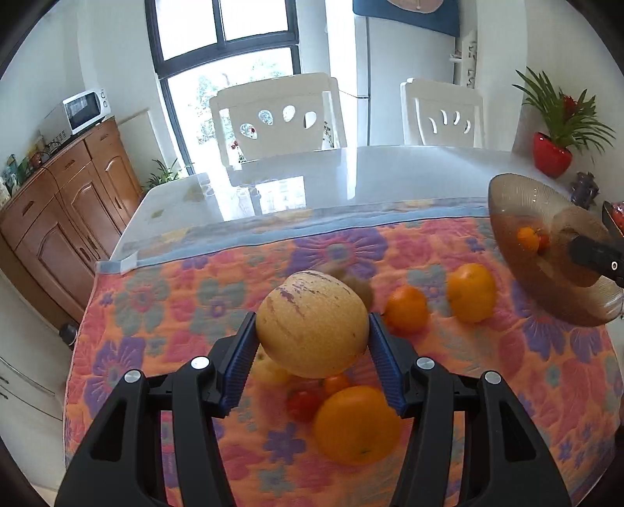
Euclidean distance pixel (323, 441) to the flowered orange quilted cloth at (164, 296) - 23cm.
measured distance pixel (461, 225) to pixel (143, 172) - 203cm.
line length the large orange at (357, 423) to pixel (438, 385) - 7cm.
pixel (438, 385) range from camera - 6cm.
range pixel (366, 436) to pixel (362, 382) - 7cm.
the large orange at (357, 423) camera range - 11cm.
